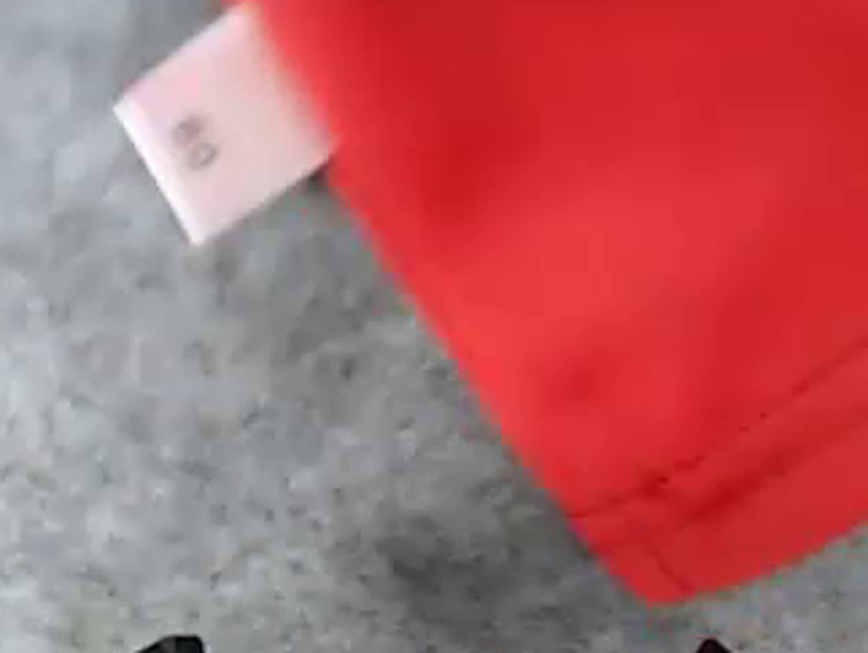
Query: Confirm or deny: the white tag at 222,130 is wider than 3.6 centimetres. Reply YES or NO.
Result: NO
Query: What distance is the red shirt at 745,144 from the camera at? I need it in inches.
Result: It's 4.9 inches away.
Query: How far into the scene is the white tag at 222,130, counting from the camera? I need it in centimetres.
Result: Maybe 12.3 centimetres.
